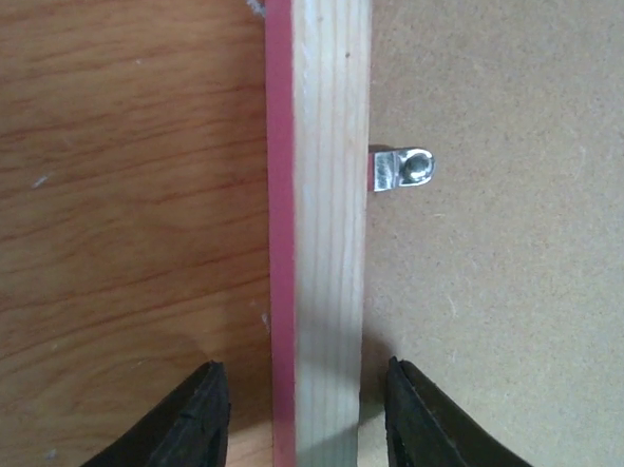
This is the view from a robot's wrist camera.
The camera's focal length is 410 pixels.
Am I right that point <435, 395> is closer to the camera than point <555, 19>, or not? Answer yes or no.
yes
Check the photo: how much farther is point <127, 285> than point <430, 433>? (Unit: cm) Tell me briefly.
Around 2.1 cm, I think.
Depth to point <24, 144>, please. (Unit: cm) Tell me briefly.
Looks like 7.4 cm.
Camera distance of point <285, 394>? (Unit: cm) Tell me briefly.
Maybe 9.2 cm.
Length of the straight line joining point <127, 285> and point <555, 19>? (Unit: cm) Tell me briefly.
roughly 11.4 cm
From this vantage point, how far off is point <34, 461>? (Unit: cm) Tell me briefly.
Close to 8.6 cm.
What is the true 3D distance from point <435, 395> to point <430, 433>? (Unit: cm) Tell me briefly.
Just about 1.0 cm.
